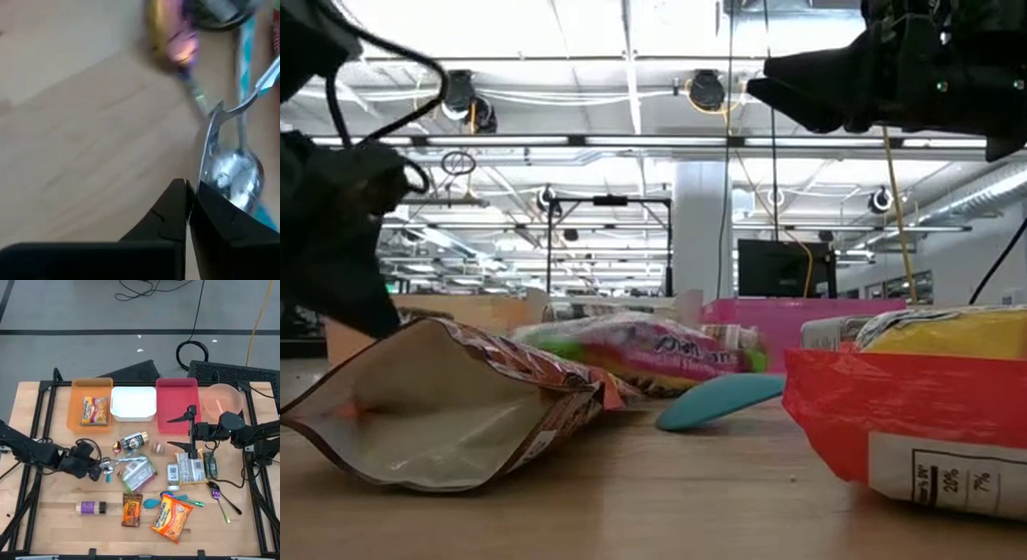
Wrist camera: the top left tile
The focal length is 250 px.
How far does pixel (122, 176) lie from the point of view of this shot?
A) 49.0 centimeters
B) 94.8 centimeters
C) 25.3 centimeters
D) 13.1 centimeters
D
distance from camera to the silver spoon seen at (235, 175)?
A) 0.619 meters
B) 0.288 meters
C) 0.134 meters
C
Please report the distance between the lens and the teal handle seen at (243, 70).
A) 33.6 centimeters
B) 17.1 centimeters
B
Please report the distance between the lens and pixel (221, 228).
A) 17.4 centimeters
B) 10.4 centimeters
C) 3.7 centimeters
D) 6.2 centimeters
D
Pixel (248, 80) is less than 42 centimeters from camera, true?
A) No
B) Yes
B
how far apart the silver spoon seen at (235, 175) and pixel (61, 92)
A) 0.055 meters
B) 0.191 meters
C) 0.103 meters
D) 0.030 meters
C
